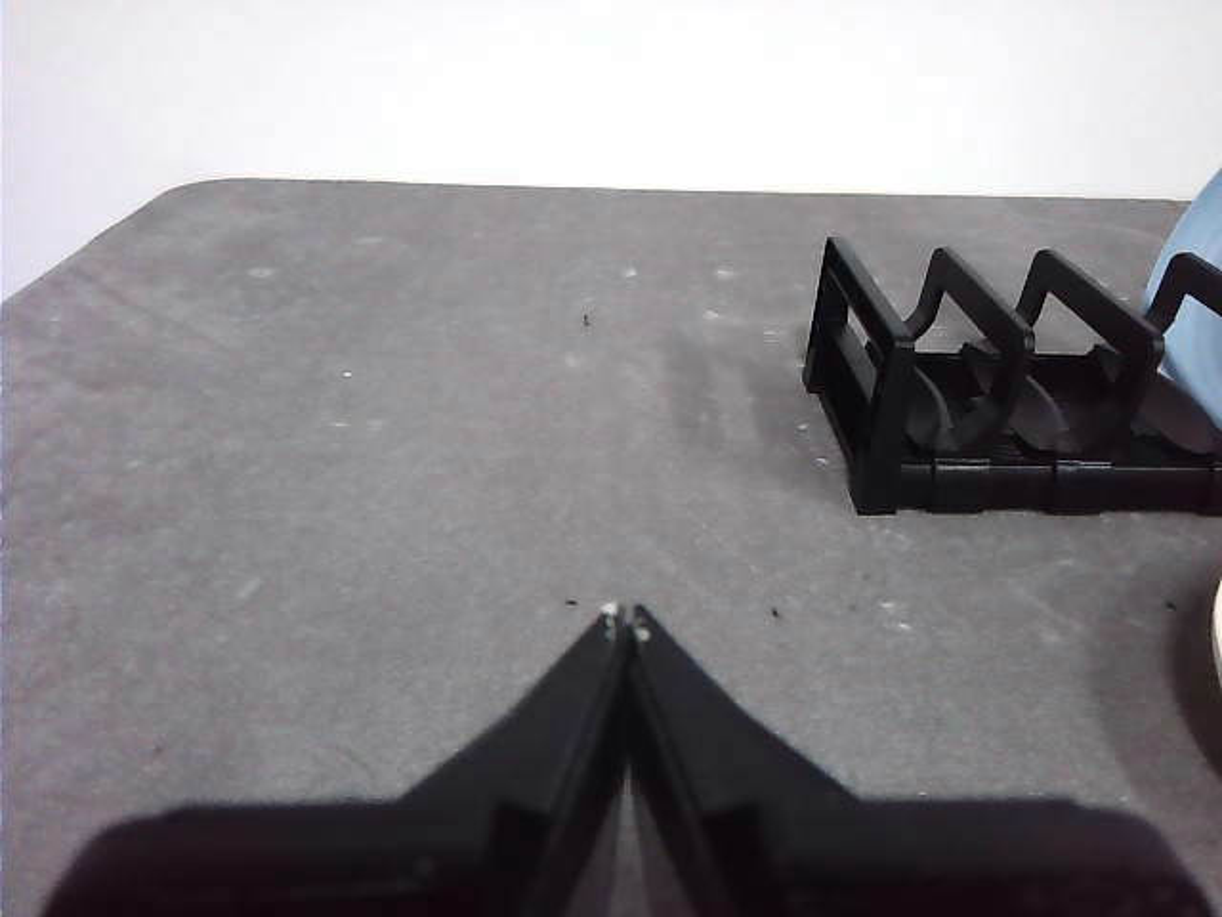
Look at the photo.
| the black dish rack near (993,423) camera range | 35.8 cm |
